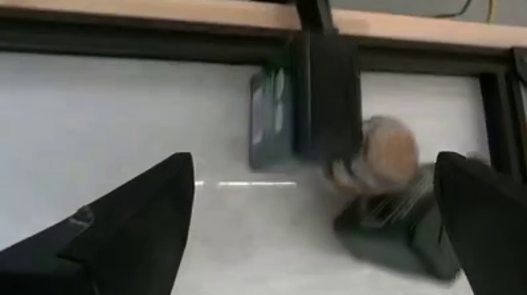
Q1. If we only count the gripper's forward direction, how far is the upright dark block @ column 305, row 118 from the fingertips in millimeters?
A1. 80 mm

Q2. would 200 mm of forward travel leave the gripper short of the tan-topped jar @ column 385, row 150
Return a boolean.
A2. false

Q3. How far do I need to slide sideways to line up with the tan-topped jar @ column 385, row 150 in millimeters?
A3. right by 42 mm

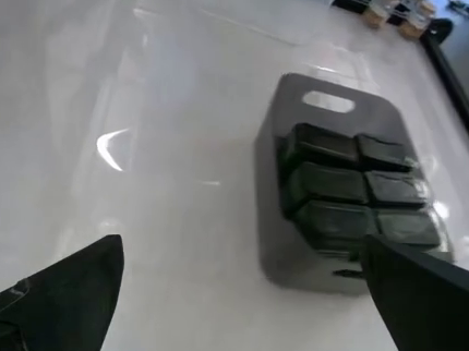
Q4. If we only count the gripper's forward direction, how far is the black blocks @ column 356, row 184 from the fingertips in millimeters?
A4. 173 mm

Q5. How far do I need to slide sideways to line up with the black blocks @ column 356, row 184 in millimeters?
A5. right by 100 mm

